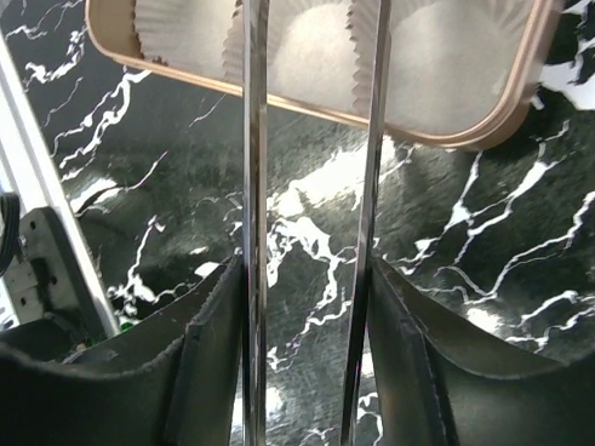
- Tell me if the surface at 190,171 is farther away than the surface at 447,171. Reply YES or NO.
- YES
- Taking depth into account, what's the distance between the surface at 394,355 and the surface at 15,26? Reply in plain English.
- Between the surface at 394,355 and the surface at 15,26, the distance is 35.3 centimeters.
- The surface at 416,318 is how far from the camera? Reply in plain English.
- Along the camera's viewing axis, the surface at 416,318 is 9.2 centimeters out.
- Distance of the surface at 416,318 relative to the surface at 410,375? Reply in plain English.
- A straight line from the surface at 410,375 to the surface at 416,318 would be 1.4 centimeters long.
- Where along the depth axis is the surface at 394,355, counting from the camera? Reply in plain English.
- In this image, the depth of the surface at 394,355 is roughly 9.5 centimeters.
